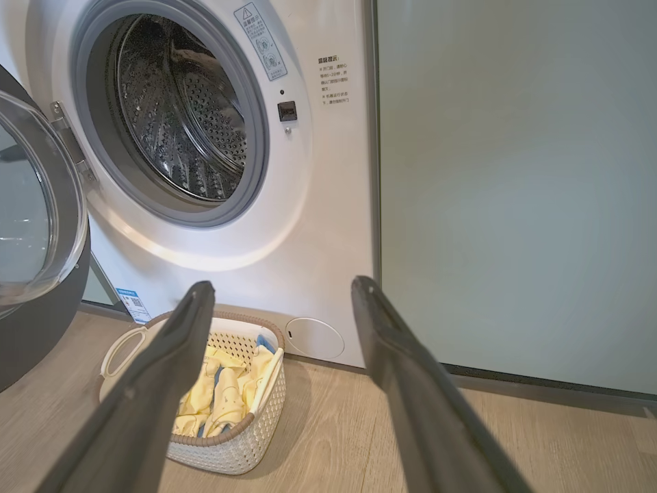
**I'd like the distance from the camera to point (x=569, y=53).
A) 569 mm
B) 1057 mm
C) 307 mm**
C) 307 mm

**I'd like the distance from the camera to the small blue sticker located at (x=131, y=304).
A) 752 mm
B) 389 mm**
A) 752 mm

**I'd like the distance from the camera to the pale green cabinet located at (x=532, y=191).
A) 381 mm
B) 538 mm**
A) 381 mm

**I'd like the distance from the camera to point (x=588, y=448).
A) 965 mm
B) 289 mm
C) 158 mm
D) 528 mm**
D) 528 mm

**I'd like the distance from the camera to point (x=54, y=109).
A) 1003 mm
B) 696 mm
C) 483 mm**
C) 483 mm

**I'd like the distance from the camera to point (x=328, y=80).
A) 204 mm
B) 65 mm
C) 115 mm
D) 361 mm**
D) 361 mm

**Where along the depth axis is point (x=143, y=427), counting from the camera?
A) 13 mm
B) 62 mm
C) 37 mm
D) 22 mm**
B) 62 mm

**I need to know: is point (x=473, y=299) nearer the camera than point (x=521, y=180) is?
A) Yes
B) No**
B) No

